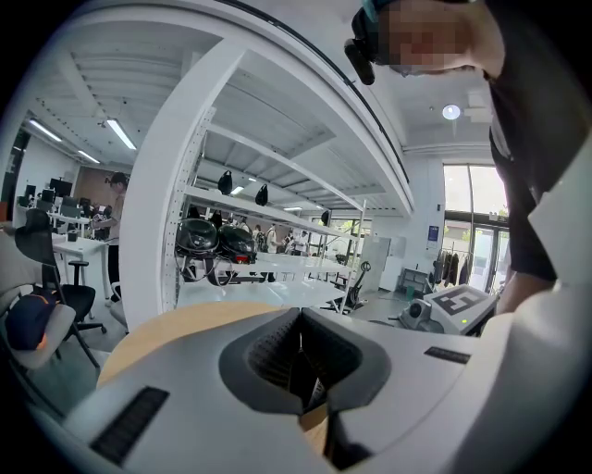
1. Which is more close to camera, the spot at <278, 139> or the spot at <425, 219>?
The spot at <278, 139>.
2. Which is more close to camera, the spot at <343, 293> or the spot at <232, 232>?
The spot at <232, 232>.
3. Which is more close to camera, the spot at <255, 131> or the spot at <317, 161>?
The spot at <255, 131>.
